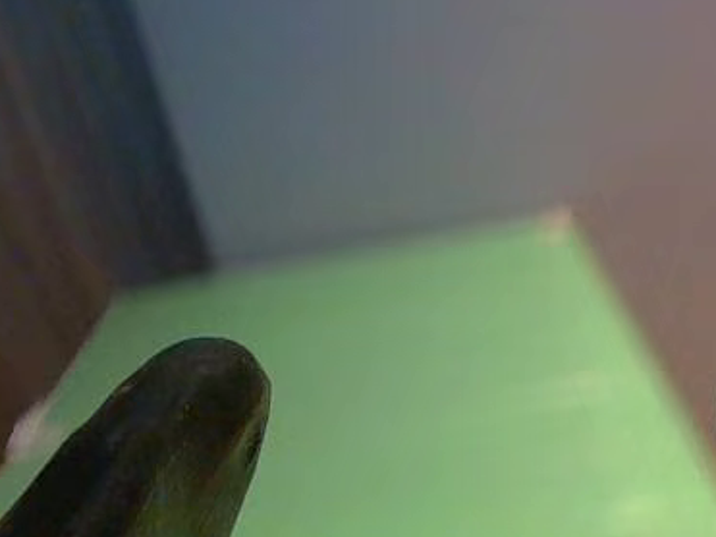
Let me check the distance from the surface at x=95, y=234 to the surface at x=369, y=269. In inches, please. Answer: 14.2 in.
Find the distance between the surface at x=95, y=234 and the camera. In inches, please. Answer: 37.6 in.
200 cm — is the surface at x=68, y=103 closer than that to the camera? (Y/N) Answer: Y.
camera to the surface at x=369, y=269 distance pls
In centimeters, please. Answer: 78.1 cm.
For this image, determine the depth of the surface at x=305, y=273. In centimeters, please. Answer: 80.2 cm.
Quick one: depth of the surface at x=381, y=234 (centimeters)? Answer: 79.5 cm.
